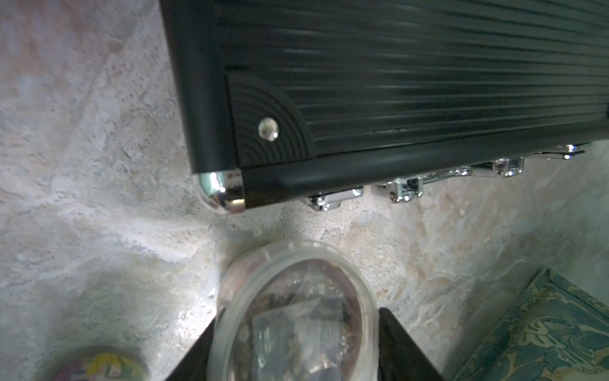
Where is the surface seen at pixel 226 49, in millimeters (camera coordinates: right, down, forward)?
(-22, -40, 63)

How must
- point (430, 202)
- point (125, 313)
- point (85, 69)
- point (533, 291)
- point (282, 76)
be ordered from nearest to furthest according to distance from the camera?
1. point (282, 76)
2. point (85, 69)
3. point (125, 313)
4. point (430, 202)
5. point (533, 291)

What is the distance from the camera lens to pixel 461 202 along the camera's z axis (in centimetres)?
19.4

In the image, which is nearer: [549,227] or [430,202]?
[430,202]

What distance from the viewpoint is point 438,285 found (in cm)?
20.1

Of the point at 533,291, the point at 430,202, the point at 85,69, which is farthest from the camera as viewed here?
the point at 533,291

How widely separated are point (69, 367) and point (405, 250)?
0.22m

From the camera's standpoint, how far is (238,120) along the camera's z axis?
6.5 cm

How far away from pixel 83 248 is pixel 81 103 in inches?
2.57

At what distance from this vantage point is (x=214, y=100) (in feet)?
0.21

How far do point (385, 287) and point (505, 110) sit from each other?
13.7cm

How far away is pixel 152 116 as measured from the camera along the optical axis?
0.11 metres

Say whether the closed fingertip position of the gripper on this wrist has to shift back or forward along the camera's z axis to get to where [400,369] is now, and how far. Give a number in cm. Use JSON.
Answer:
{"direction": "back", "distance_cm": 2.6}

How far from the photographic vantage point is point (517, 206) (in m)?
0.23

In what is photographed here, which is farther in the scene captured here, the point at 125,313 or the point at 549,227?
the point at 549,227

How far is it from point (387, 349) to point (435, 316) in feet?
0.57

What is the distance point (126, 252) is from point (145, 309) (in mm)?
33

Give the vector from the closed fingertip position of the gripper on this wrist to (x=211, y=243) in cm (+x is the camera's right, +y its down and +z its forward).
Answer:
(-5.3, -2.4, 3.1)

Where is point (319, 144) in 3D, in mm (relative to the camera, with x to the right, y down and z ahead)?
(7, -17, 78)

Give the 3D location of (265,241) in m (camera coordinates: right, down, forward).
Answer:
(-0.022, 0.028, 0.137)

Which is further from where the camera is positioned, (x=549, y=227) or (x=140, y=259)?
(x=549, y=227)

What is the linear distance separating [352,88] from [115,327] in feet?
0.54

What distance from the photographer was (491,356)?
227mm

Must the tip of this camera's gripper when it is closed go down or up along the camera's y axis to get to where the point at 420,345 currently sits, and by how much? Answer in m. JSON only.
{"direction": "down", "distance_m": 0.087}

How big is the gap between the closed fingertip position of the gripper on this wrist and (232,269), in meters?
0.06

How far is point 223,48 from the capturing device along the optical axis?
0.06 meters

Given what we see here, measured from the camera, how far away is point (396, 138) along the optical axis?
9.0 centimetres
